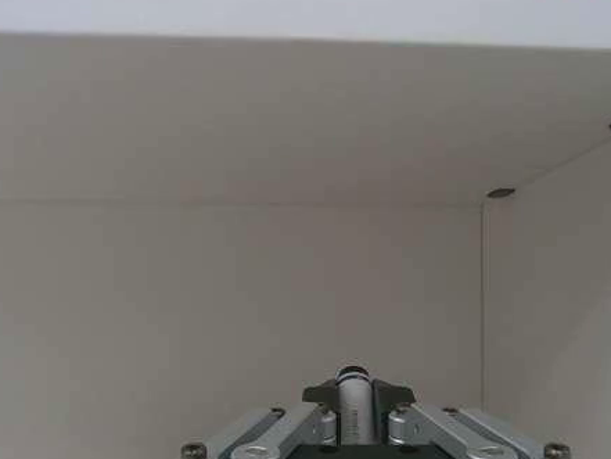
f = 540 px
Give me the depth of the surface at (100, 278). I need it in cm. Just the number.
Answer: 36.3
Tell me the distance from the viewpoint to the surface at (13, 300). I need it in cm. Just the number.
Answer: 36.1
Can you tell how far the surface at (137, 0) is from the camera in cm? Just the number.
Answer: 14.5
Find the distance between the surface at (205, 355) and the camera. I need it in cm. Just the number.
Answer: 35.7
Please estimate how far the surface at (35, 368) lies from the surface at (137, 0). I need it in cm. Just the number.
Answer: 29.1
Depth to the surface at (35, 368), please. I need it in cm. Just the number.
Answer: 35.5
